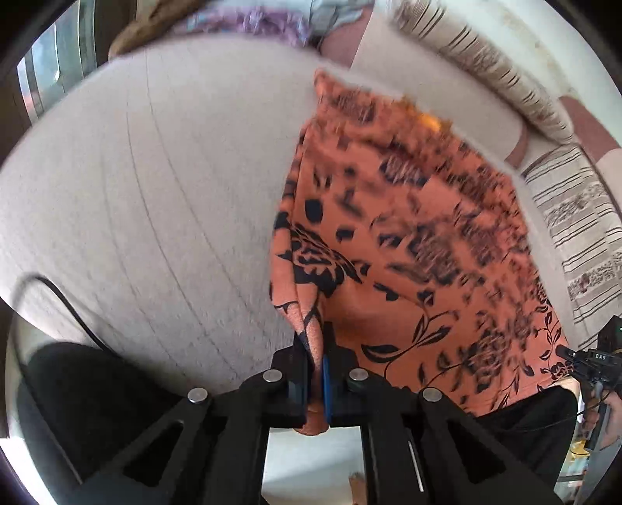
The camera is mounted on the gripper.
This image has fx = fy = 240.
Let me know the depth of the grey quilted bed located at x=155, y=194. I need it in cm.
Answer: 16
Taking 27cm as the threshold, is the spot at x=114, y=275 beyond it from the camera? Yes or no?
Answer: No.
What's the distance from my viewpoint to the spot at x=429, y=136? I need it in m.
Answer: 0.32
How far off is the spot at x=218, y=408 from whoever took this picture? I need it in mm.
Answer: 62
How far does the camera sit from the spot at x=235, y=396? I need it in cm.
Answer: 6
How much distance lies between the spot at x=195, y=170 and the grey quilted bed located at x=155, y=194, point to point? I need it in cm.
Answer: 4
